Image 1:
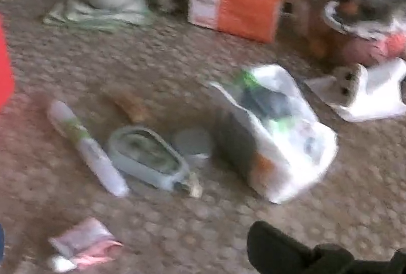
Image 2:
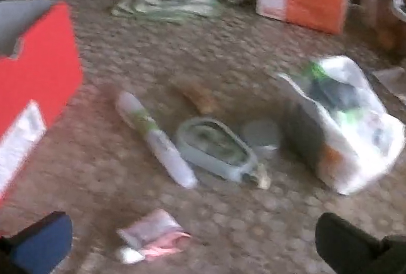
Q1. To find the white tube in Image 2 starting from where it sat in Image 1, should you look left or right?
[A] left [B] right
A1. [B] right

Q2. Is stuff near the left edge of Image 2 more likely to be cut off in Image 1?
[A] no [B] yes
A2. [B] yes

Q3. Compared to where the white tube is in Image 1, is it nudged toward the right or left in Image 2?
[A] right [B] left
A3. [A] right

